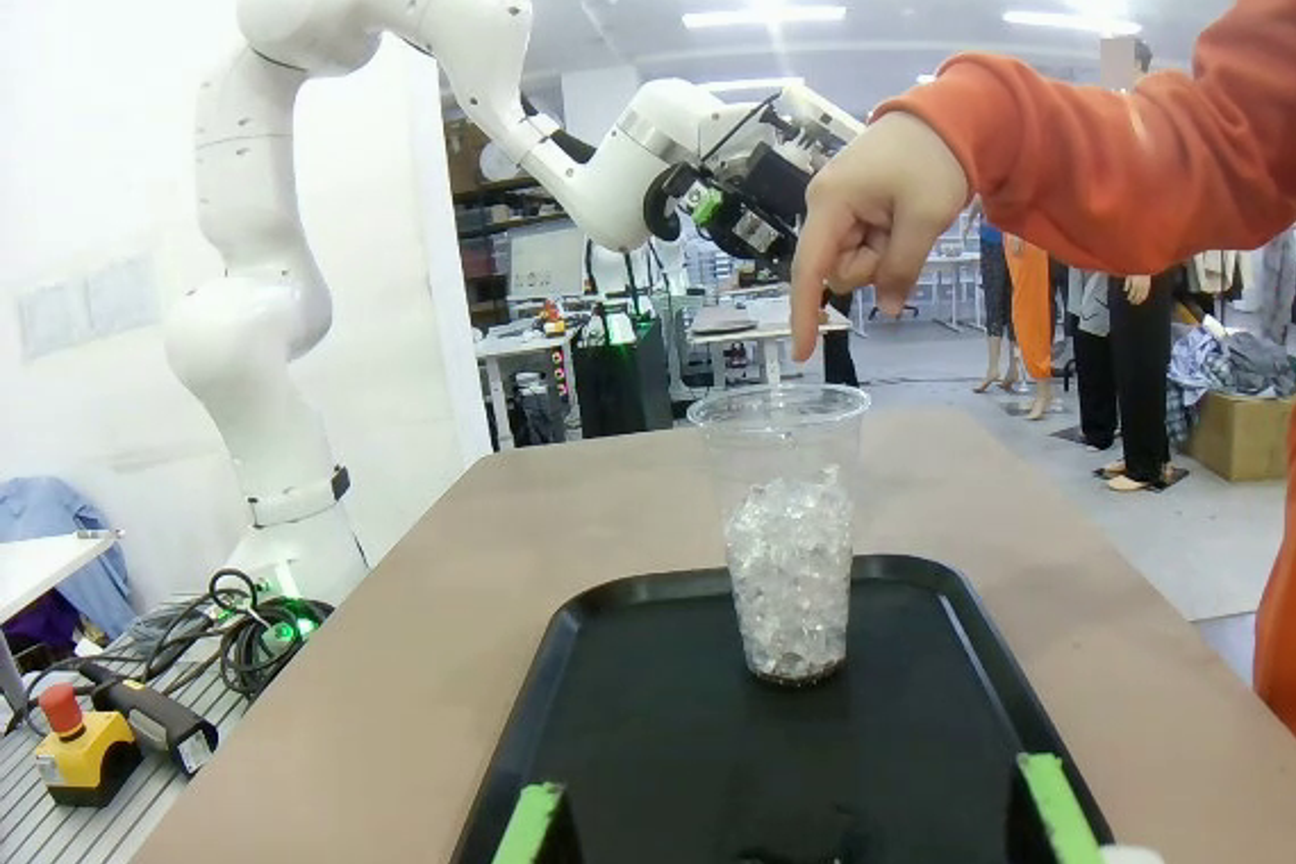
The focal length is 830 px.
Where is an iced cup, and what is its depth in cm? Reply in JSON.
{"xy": [781, 442], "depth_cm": 38.0}
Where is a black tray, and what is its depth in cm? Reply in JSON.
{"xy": [699, 771], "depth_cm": 36.0}
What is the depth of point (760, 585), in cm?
41.2
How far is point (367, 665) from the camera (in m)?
0.506
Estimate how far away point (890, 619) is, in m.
0.466
